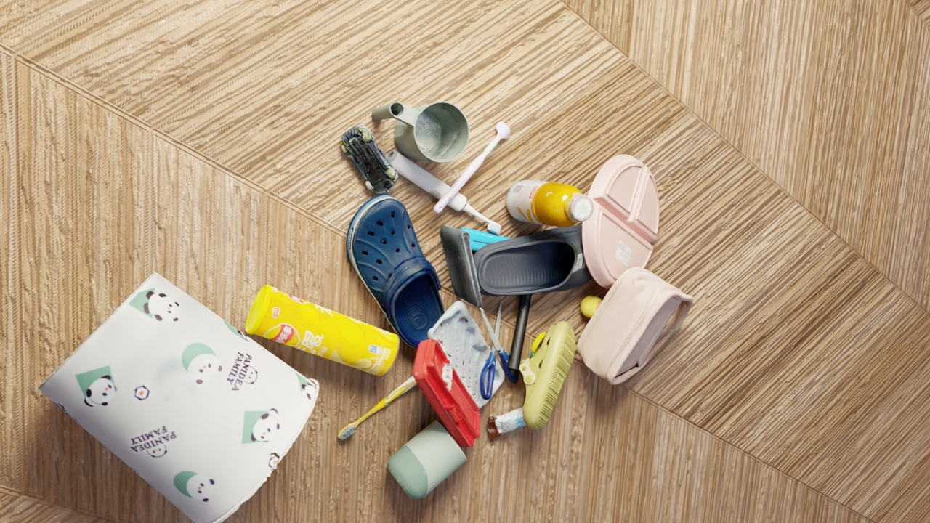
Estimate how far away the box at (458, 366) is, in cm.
104.3
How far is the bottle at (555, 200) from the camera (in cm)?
101.7
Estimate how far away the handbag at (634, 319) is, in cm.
116.8
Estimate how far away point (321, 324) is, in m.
0.930
